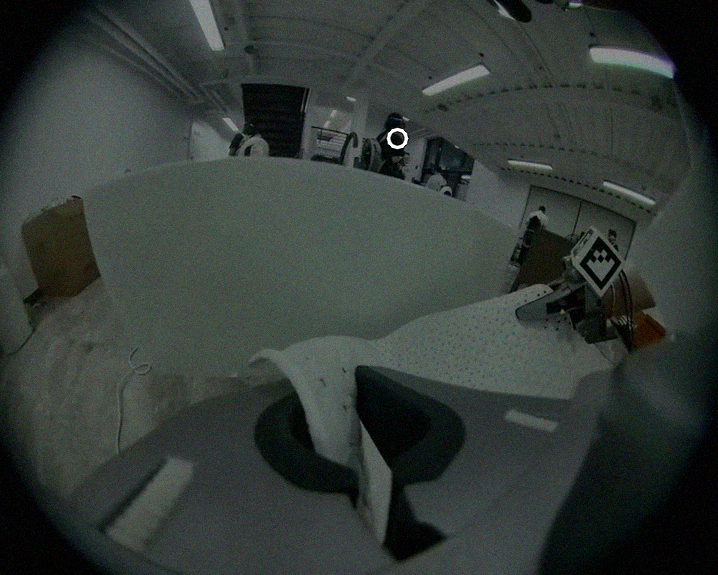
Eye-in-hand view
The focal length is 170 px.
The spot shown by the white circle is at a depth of 1.46 m.
